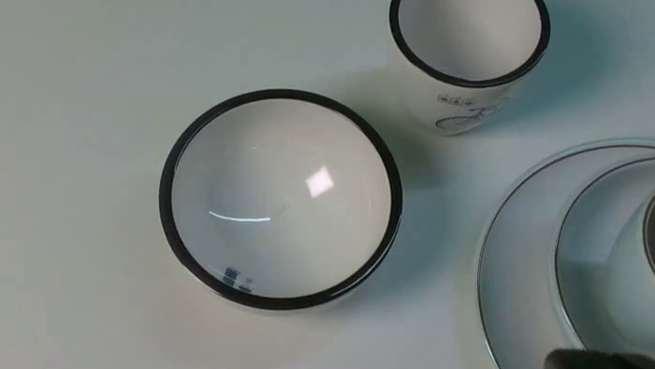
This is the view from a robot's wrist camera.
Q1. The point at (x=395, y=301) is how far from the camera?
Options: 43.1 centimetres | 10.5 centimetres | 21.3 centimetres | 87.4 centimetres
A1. 43.1 centimetres

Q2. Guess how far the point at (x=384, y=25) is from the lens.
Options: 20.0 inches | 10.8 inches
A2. 20.0 inches

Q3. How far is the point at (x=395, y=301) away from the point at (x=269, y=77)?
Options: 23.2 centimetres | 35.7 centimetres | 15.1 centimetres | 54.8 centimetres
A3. 15.1 centimetres

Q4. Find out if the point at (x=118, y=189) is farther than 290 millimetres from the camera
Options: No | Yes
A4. Yes

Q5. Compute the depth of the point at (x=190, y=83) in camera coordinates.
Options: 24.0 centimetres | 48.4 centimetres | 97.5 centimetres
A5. 48.4 centimetres

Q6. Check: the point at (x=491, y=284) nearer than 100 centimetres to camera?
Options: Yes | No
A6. Yes

